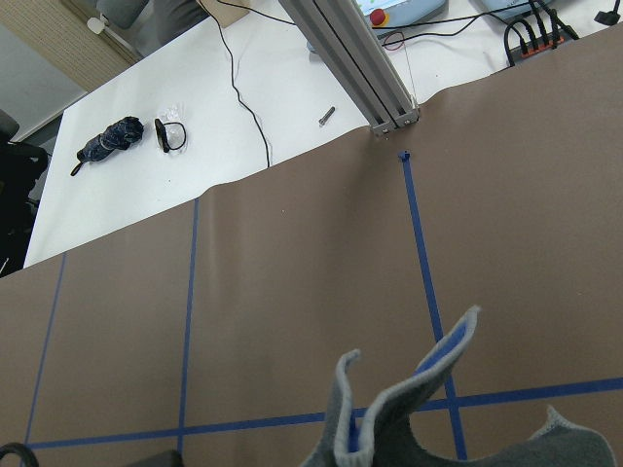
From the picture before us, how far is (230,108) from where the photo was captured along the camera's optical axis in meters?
1.072

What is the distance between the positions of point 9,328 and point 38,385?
22.1 centimetres

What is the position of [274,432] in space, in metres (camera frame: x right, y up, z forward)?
(-0.049, -0.259, 0.580)

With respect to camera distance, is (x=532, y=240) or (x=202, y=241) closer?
(x=532, y=240)

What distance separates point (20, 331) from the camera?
99.2cm

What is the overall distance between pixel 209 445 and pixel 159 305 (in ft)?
0.869

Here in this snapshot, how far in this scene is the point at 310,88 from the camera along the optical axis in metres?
0.949

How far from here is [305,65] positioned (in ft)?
3.224

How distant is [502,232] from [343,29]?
291 mm

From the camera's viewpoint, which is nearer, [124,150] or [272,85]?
[272,85]

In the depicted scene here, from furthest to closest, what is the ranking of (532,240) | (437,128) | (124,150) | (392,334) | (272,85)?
(124,150)
(272,85)
(437,128)
(392,334)
(532,240)

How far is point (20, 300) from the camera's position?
1.041 metres

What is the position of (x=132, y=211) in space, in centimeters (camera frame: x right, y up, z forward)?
(-45.2, 5.1, 113.1)

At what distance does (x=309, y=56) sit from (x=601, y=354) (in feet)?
2.634

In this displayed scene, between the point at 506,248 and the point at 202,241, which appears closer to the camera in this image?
the point at 506,248

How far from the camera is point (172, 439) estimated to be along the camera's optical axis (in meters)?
0.664

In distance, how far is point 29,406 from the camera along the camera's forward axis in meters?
0.880

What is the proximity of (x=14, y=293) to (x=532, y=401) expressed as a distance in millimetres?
1120

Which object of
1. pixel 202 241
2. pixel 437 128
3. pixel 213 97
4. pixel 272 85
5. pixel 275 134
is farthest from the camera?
pixel 213 97

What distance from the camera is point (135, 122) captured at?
1.226 meters

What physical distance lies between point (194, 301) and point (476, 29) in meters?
0.666

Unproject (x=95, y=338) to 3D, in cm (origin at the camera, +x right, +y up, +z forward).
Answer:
(-40.8, -20.0, 84.6)

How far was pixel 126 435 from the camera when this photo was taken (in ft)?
2.352
